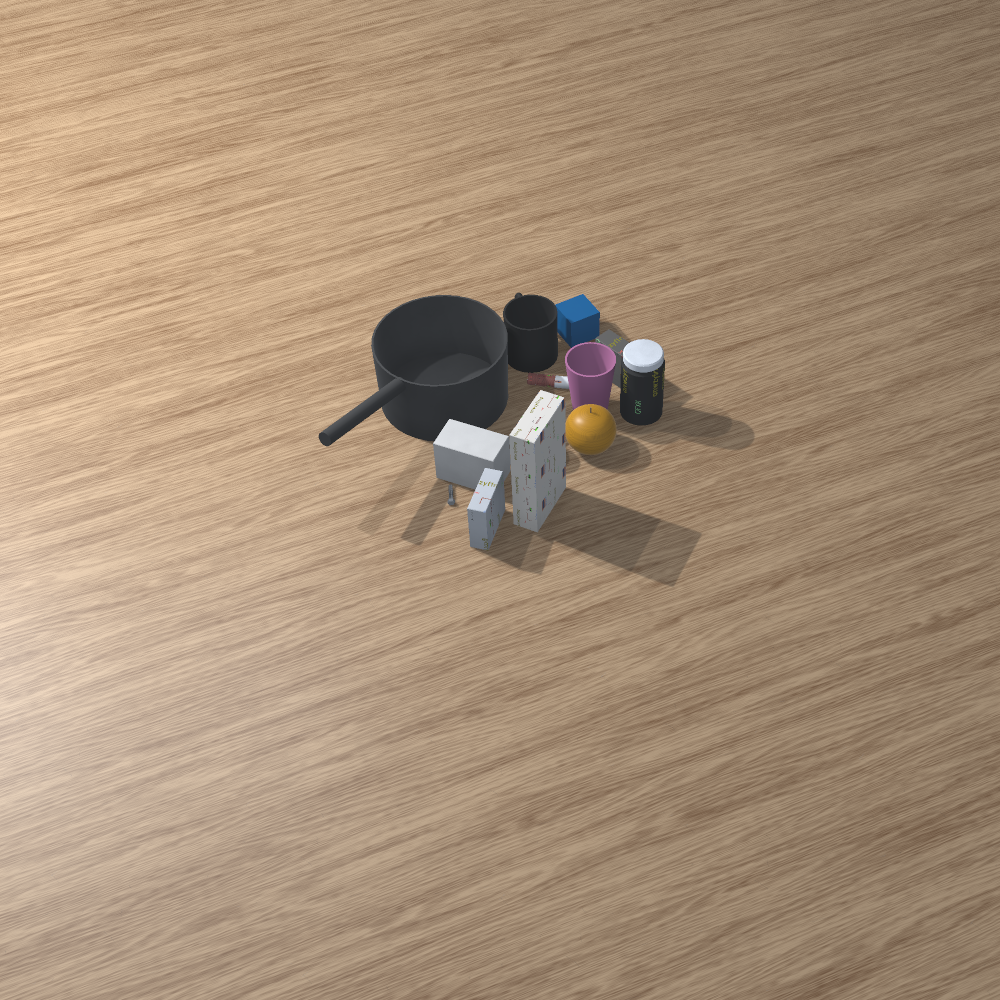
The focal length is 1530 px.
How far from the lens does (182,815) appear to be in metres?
1.847

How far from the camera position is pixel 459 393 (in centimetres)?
218.6

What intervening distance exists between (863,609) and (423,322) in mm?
792

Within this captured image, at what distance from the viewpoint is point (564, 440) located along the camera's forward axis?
6.919 ft

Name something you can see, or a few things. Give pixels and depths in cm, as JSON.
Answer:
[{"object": "box", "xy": [486, 509], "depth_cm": 205.4}, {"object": "pot", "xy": [435, 357], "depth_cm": 237.4}]

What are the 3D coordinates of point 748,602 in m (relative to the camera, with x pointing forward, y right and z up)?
(2.032, 0.330, -0.136)

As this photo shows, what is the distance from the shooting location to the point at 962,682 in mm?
1932

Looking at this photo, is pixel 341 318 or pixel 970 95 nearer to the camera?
pixel 341 318

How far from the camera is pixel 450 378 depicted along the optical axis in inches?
92.16

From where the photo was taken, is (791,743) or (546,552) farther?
(546,552)

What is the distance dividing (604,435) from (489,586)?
11.35 inches

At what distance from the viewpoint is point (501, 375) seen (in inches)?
87.87

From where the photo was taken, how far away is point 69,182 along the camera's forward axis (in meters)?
2.730

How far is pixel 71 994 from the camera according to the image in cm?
169.9

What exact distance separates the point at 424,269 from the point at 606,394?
0.462m

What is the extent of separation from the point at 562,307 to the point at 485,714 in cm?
73.0

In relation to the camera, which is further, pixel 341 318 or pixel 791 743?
pixel 341 318

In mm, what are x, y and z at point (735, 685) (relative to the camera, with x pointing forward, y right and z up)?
(1943, 299, -236)
